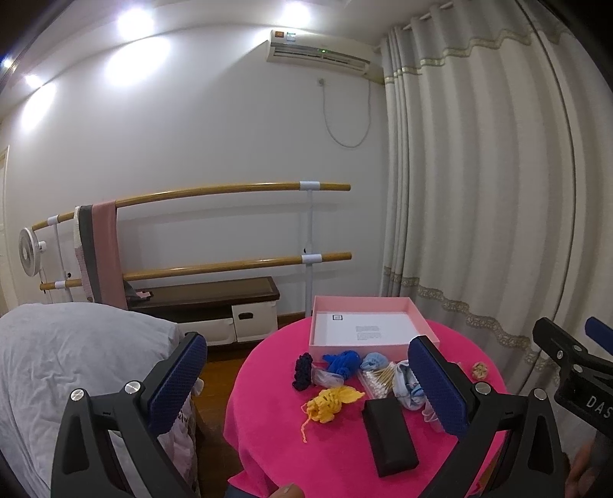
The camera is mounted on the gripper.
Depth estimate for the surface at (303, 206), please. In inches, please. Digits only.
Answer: 72.2
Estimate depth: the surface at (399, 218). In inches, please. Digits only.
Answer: 67.0
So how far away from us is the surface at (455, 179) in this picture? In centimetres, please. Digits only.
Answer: 117.1
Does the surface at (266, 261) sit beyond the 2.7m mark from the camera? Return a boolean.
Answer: false
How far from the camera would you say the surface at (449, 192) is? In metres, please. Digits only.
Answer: 1.286
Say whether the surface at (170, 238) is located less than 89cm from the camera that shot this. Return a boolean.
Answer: false
